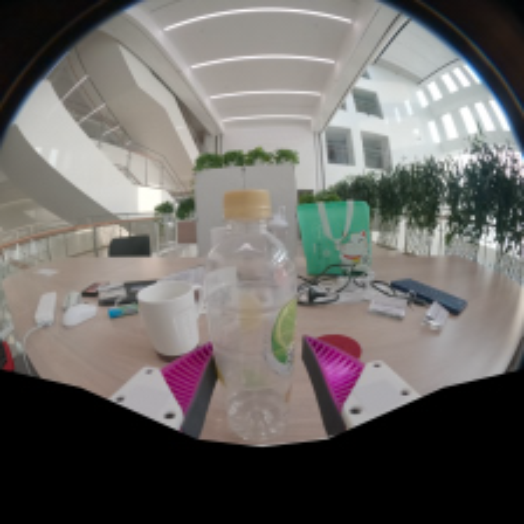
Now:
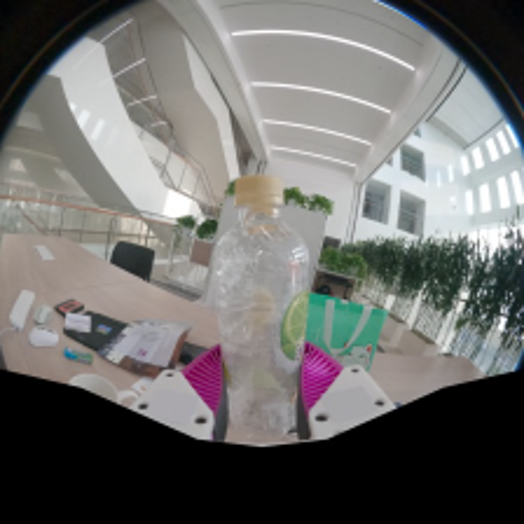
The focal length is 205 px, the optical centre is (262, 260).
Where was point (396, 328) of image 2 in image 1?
[388, 253]
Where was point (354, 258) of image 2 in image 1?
[330, 198]
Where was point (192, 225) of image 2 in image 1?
[171, 210]
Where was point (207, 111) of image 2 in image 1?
[154, 104]
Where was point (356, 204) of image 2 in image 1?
[320, 152]
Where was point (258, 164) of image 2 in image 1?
[215, 139]
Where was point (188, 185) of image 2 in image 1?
[153, 178]
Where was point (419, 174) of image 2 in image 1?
[376, 112]
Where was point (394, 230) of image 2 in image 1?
[362, 168]
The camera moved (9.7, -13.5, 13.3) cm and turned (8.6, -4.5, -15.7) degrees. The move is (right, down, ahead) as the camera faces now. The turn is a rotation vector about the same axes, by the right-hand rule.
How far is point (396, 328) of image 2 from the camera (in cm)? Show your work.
In image 1: (388, 253)
Lens distortion: too large to triangulate
Depth by eye ~ 256.7 cm
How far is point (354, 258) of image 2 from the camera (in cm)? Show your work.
In image 1: (330, 198)
Lens distortion: too large to triangulate
Depth by eye ~ 275.4 cm
